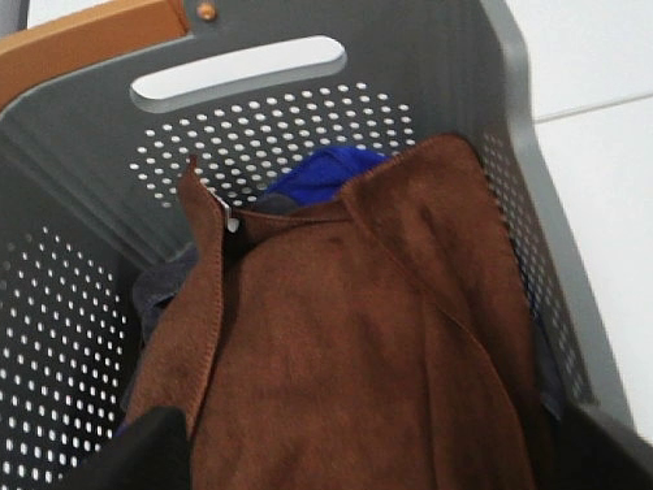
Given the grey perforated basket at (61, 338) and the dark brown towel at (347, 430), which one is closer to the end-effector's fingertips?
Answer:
The dark brown towel
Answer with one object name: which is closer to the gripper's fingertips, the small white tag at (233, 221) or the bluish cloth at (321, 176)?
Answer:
The small white tag
